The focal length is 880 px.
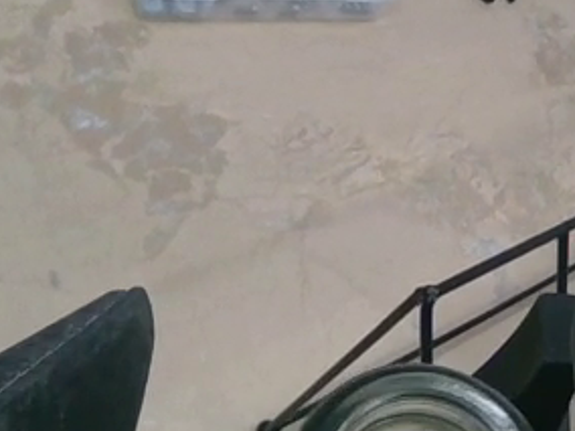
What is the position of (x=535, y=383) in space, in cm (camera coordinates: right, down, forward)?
(5.6, 3.8, 19.4)

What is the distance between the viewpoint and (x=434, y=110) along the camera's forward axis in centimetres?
66.8

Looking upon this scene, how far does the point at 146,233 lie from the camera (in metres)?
0.537

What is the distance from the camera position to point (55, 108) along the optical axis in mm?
555

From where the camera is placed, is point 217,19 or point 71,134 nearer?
point 71,134

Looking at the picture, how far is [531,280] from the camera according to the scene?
62.4 centimetres

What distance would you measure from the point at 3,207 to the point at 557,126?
437 millimetres

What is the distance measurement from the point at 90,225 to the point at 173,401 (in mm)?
113

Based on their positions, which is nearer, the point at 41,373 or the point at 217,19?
the point at 41,373

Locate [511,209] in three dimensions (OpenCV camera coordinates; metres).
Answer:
(0.171, -0.005, 0.651)

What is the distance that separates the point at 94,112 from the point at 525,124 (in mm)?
343

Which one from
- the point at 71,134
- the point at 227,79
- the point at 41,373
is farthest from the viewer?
the point at 227,79

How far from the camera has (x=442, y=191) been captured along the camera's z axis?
0.633 metres

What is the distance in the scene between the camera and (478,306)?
59.7 cm

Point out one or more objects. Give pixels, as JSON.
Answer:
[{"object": "rack", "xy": [545, 264]}]

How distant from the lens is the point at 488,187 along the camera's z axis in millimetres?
653

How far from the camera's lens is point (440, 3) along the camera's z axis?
28.65 inches

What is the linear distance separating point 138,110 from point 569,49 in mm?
408
